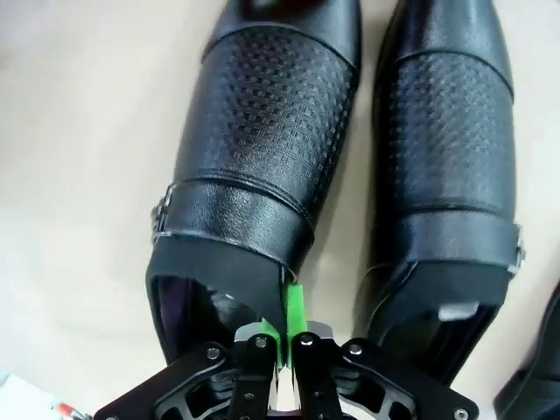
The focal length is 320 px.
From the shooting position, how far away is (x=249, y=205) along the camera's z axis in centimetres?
11.4

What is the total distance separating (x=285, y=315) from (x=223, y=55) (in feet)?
0.369

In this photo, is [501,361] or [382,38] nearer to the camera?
[382,38]

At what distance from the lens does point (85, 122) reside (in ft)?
0.641

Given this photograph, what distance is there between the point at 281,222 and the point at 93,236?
0.196m

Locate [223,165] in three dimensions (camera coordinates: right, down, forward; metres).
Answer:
(-0.021, -0.019, 0.117)

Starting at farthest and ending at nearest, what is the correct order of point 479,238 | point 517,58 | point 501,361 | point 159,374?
point 501,361
point 517,58
point 479,238
point 159,374

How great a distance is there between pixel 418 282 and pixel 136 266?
0.213 meters

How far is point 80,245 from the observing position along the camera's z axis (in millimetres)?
240

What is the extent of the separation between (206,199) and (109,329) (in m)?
0.250

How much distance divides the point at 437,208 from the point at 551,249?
183mm

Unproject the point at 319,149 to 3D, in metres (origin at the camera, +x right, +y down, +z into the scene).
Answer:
(0.016, -0.027, 0.127)

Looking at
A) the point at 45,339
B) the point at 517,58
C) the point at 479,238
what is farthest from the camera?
the point at 45,339

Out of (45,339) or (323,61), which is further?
(45,339)

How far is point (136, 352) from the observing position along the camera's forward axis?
0.286 meters

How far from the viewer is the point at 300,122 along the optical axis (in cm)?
12.1

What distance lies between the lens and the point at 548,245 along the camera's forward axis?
7.67 inches

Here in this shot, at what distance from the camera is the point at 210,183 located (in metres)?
0.117

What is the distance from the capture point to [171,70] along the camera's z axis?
178mm

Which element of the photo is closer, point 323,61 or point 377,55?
point 323,61

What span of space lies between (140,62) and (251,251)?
0.153 metres

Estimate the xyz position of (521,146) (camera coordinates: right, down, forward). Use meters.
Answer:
(0.166, -0.048, 0.170)

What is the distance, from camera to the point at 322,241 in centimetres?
21.3
